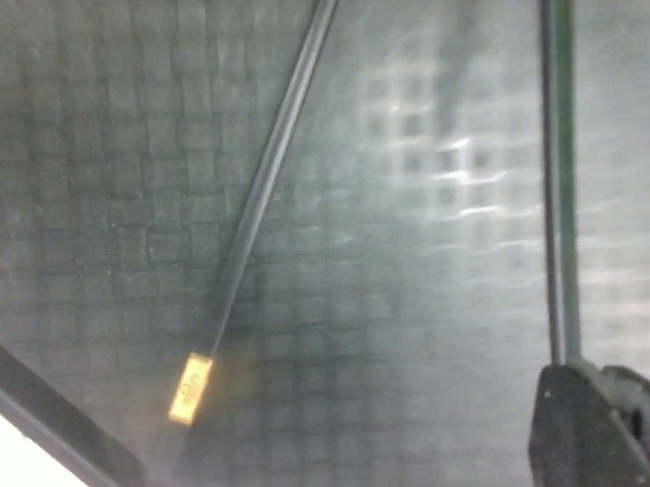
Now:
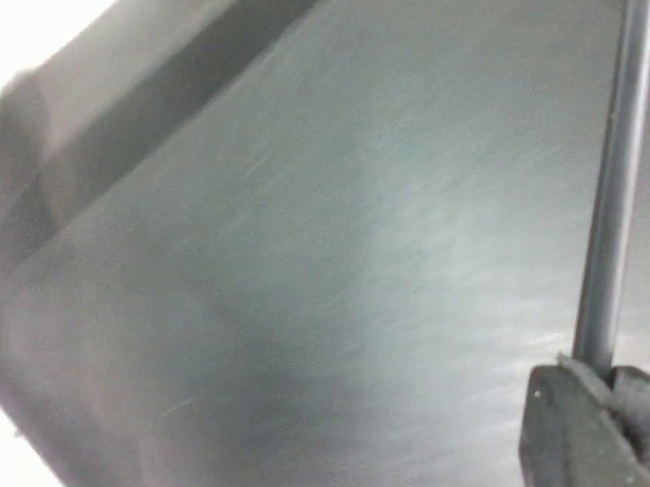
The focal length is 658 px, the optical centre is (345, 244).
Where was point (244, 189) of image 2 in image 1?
out of view
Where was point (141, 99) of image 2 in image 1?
out of view
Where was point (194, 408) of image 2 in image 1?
out of view
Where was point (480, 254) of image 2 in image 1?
out of view
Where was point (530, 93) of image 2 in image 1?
out of view
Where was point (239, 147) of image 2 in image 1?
out of view
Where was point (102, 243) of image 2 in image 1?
out of view
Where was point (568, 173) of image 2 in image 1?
out of view
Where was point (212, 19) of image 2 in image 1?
out of view
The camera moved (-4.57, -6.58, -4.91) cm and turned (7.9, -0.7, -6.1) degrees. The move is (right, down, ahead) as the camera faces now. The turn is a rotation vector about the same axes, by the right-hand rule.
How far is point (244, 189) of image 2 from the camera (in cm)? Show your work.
In image 1: out of view, so can't triangulate
Depth ≈ 25.0 cm
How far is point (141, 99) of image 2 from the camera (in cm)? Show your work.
In image 1: out of view, so can't triangulate
Depth ≈ 25.0 cm
